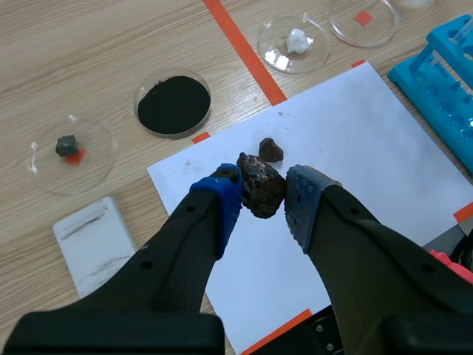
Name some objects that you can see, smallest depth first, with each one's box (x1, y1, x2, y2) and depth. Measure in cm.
- clear glass dish: [27, 115, 117, 195]; 30.7 cm
- red plastic object: [64, 149, 85, 166]; 31.1 cm
- blue test tube rack: [388, 15, 473, 175]; 31.8 cm
- clear glass dish: [133, 68, 211, 139]; 32.1 cm
- white paper sheet: [149, 64, 473, 354]; 32.7 cm
- dish of black powder: [137, 76, 211, 135]; 33.1 cm
- white mineral chunk: [286, 28, 310, 54]; 34.9 cm
- clear glass dish: [258, 13, 330, 73]; 37.0 cm
- clear glass dish: [328, 0, 400, 47]; 37.7 cm
- red plastic object: [355, 10, 372, 26]; 37.9 cm

